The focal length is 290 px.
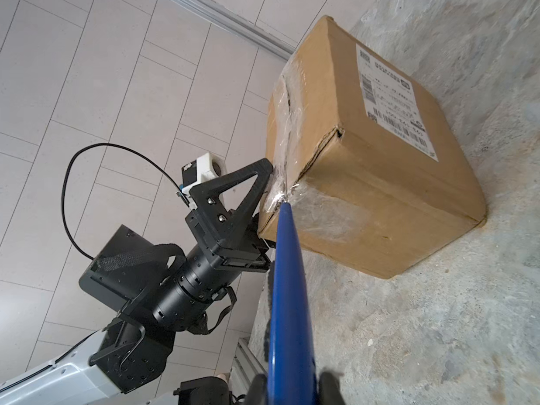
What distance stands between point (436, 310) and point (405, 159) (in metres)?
0.14

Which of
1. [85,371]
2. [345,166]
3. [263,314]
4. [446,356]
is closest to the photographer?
[345,166]

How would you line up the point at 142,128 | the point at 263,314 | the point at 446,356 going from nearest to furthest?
the point at 446,356 < the point at 263,314 < the point at 142,128

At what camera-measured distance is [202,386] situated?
1.368 feet

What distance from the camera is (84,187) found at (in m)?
0.70

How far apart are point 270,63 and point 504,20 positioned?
0.64 m

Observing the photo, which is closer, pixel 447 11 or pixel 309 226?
pixel 309 226

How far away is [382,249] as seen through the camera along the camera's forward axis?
271 mm

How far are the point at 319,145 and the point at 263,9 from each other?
2.291 ft

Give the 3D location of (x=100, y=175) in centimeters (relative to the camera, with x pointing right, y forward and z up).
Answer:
(-38.7, 70.9, 5.6)

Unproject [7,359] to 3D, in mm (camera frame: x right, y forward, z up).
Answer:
(-541, 623, -304)

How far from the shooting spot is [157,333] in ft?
1.06

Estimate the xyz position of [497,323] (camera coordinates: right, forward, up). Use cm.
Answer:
(16.7, 20.0, -8.3)

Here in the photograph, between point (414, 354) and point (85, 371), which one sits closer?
point (414, 354)

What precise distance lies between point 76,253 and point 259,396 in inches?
29.24

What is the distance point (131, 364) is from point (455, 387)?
0.31 metres

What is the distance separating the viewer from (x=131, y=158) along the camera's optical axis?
0.73 metres

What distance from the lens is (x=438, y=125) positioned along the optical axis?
286mm

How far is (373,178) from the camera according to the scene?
203 millimetres

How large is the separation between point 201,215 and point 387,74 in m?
0.22

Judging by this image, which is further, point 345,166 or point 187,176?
point 187,176

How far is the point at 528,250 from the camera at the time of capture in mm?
197

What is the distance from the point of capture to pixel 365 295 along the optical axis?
13.57 inches
